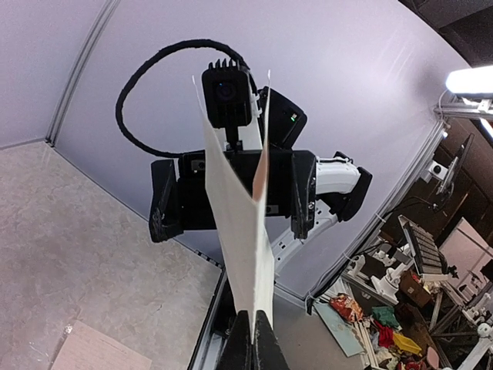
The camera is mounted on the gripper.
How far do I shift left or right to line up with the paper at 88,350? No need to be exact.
Left: 0.24 m
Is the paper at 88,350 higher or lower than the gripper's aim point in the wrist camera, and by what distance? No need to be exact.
Down: 0.27 m
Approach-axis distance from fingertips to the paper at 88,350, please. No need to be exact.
About 0.11 m
